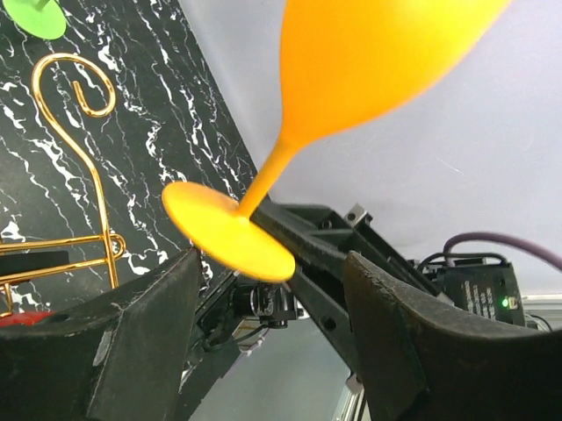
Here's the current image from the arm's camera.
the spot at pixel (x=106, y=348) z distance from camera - 7 centimeters.
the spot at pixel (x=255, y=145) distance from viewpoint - 80 centimeters.
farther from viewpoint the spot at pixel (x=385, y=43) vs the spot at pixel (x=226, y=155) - The spot at pixel (x=226, y=155).
